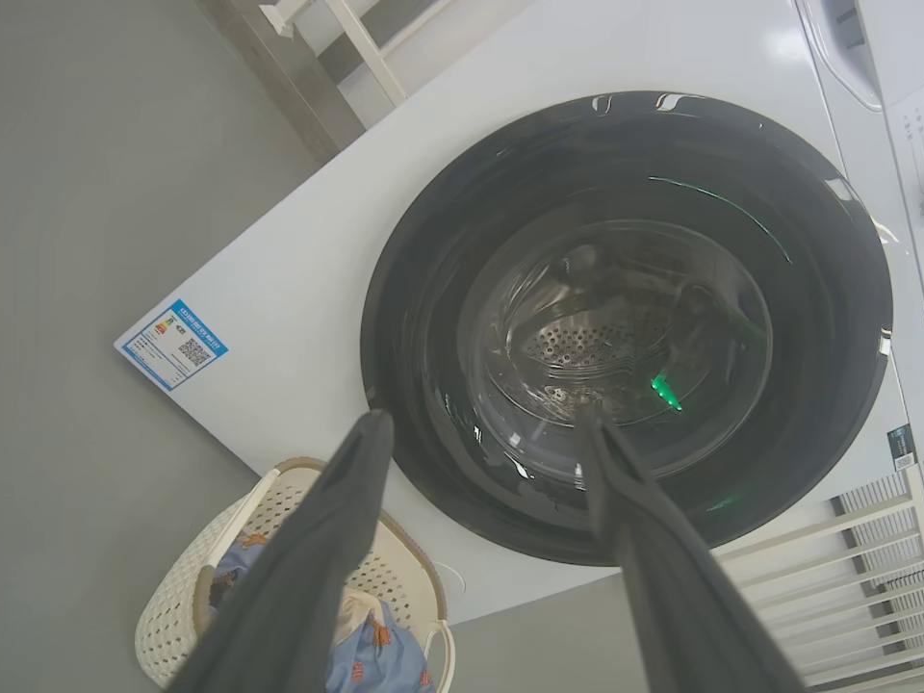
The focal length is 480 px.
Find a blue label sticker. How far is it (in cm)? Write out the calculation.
Pixel: (173, 347)
Opposite edges: (152, 321), (196, 373)
Apparent span = sqrt((196 - 152)**2 + (373 - 321)**2) = 68 px
Physical span ~ 6.9 cm
Distance from the camera = focal length * physical span / apparent span = 480 * 6.9 / 68 = 48.7 cm
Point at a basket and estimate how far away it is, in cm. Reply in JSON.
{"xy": [396, 576], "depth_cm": 61.2}
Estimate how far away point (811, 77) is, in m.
0.352
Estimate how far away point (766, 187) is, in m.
0.361
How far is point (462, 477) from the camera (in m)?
0.521
